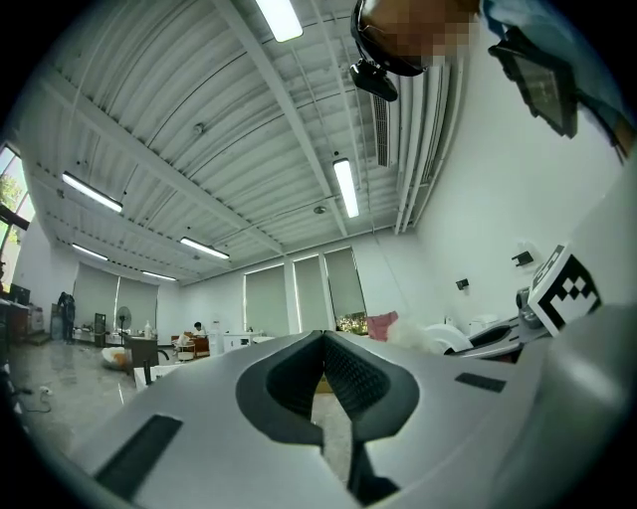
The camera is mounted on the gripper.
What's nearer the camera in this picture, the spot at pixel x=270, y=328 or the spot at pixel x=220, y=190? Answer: The spot at pixel x=220, y=190
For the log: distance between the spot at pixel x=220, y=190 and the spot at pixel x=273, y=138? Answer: Approx. 4.0ft
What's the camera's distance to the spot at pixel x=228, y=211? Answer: Approx. 7.8ft
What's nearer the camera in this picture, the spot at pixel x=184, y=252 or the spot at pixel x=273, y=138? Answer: The spot at pixel x=273, y=138
